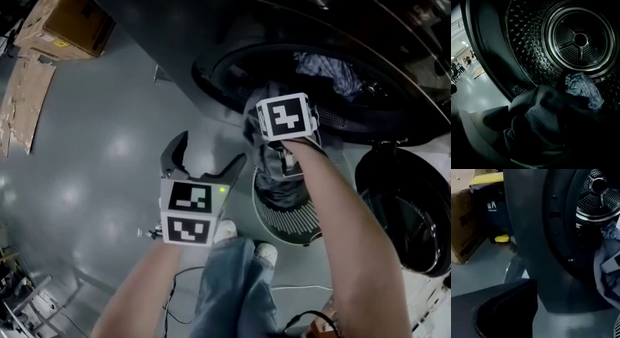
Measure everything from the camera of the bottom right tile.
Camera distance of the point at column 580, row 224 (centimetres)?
About 59.2 centimetres

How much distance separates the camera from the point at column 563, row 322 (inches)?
About 17.6 inches

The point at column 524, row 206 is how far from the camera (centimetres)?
About 16.4 centimetres

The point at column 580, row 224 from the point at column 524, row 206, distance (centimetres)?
About 53.3 centimetres

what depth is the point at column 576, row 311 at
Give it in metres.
About 0.428 metres

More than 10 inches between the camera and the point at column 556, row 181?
No

